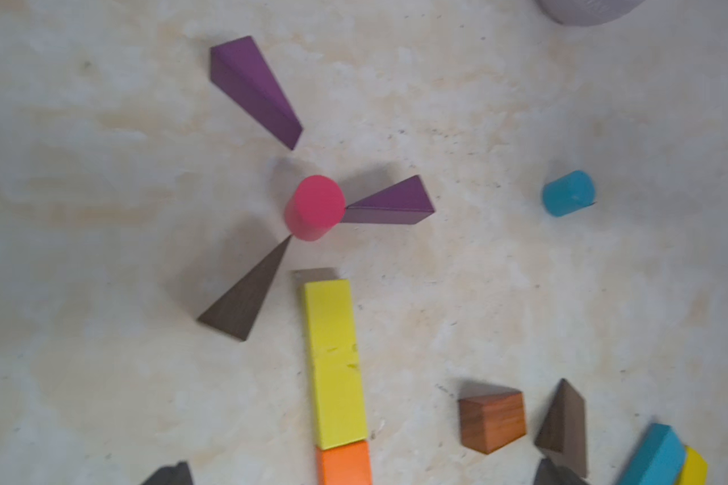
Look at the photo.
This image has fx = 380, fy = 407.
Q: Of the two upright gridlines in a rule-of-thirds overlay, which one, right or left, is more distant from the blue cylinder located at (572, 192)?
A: left
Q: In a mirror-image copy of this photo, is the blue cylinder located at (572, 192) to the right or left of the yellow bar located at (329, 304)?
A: left
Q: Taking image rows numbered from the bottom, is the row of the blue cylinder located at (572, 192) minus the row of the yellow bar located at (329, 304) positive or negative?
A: positive
